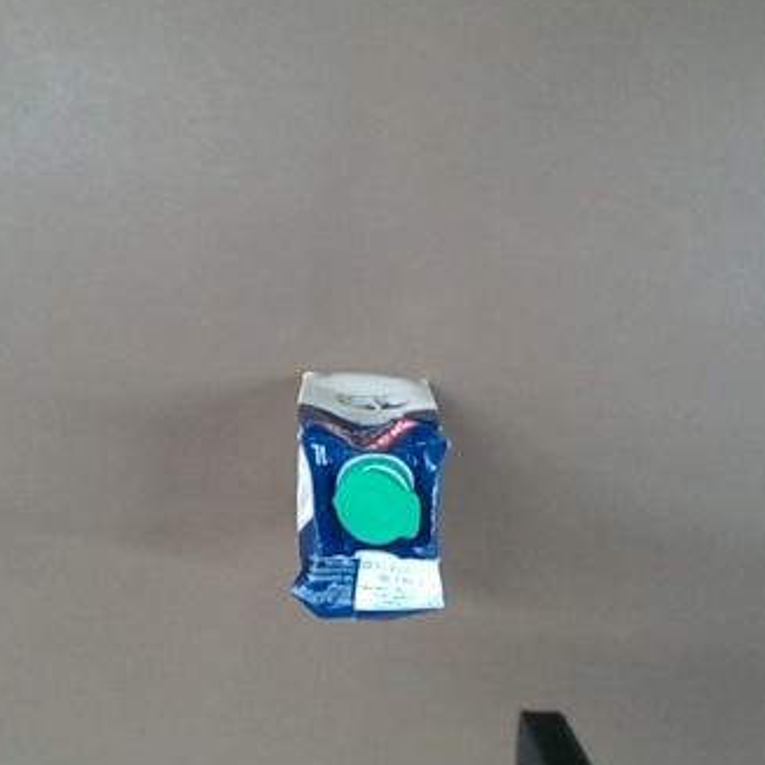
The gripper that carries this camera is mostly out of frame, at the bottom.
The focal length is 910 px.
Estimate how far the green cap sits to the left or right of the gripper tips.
0.035 m to the right.

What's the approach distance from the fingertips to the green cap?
0.188 m.

